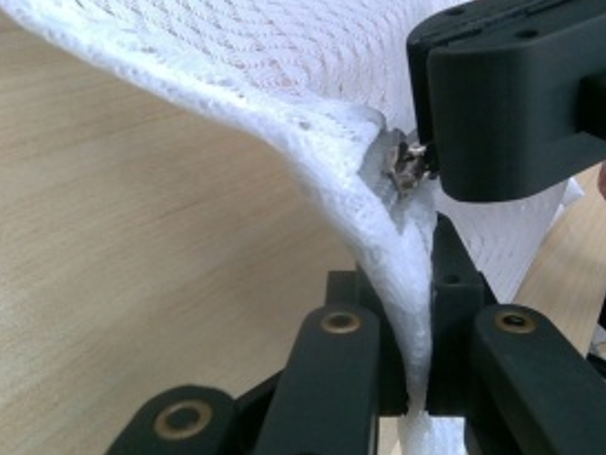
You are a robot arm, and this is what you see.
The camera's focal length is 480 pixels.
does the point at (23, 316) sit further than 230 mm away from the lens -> No
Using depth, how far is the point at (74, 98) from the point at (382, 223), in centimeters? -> 9.2 cm
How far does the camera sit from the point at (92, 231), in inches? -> 4.8 in
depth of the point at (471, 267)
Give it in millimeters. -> 82 mm
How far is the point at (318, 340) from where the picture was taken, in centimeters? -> 6.9 cm
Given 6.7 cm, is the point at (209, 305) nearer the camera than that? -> No
